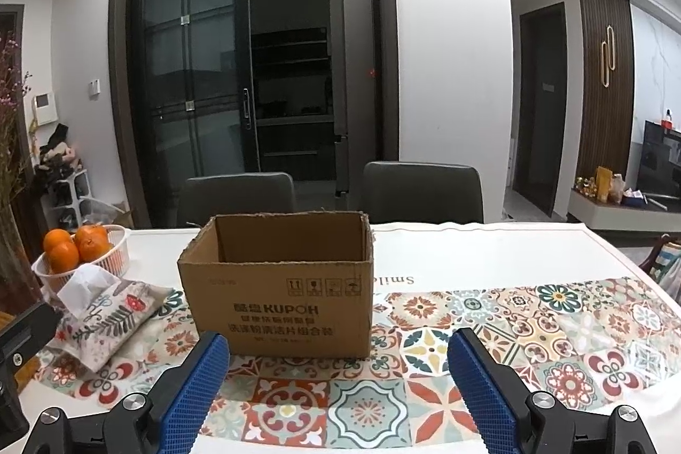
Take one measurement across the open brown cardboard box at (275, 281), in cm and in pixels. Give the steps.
Actual size ≈ 20.5 cm
Edge pixels: (275, 213), (275, 357)
Size in pixels = 357 − 213 = 144 px
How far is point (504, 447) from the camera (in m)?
0.069
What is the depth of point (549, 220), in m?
2.643
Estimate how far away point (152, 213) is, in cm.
184.2
